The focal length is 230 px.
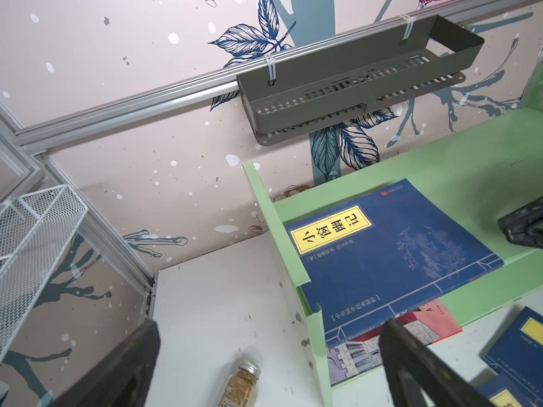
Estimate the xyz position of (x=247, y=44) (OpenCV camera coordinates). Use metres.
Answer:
(-0.046, -0.286, 0.434)

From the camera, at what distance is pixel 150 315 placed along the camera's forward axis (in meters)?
0.587

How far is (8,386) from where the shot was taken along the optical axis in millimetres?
312

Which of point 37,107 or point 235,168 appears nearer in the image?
point 37,107

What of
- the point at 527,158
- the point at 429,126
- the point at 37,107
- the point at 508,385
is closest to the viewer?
the point at 527,158

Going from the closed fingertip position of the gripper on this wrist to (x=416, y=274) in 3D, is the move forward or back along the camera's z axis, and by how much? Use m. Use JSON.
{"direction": "forward", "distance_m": 0.135}

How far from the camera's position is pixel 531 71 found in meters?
0.630

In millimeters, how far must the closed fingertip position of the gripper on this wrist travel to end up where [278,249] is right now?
97

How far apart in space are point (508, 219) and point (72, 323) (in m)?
0.663

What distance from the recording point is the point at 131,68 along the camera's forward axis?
1.317 ft

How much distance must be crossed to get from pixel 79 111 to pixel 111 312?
1.365 ft

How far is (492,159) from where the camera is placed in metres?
0.331

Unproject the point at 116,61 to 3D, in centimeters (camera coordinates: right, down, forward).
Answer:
(-27.0, -23.1, 39.0)

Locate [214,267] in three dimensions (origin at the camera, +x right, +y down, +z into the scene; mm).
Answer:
(-158, 166, 637)

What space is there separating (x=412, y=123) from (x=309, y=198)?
0.490m

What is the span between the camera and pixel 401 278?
0.231 m

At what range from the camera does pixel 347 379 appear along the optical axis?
0.309m

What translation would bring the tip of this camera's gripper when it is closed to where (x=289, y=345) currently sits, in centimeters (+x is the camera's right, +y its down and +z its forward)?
(3.8, 21.9, 37.3)

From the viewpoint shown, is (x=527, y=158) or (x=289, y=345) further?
(x=289, y=345)

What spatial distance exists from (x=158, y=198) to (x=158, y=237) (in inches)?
4.69

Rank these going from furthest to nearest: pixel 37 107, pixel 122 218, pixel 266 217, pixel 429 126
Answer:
pixel 429 126 > pixel 122 218 > pixel 37 107 > pixel 266 217

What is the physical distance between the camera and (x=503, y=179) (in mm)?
304

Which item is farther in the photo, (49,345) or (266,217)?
(49,345)

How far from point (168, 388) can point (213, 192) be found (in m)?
0.396

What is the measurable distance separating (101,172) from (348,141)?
0.599 metres

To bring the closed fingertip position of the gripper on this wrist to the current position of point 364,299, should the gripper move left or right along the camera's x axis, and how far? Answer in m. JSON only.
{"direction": "right", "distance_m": 0.092}

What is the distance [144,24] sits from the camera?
37.4 centimetres
